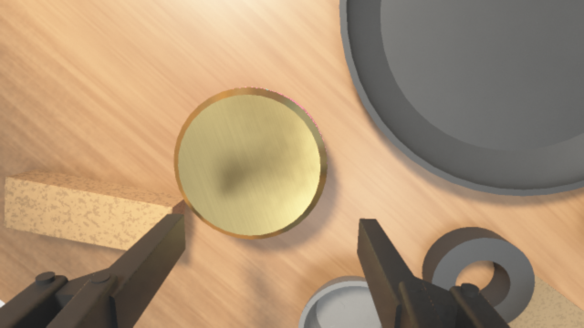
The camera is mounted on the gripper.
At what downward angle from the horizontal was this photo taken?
80 deg.
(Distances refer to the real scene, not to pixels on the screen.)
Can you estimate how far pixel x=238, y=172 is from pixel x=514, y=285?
176 millimetres.
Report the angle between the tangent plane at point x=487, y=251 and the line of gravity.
90 deg.
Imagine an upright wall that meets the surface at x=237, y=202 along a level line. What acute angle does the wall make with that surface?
90 deg.
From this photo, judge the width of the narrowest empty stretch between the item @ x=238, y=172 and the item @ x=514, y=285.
83 millimetres.
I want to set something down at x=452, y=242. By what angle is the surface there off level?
89 deg.
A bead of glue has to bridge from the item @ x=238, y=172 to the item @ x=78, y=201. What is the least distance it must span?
11 millimetres.
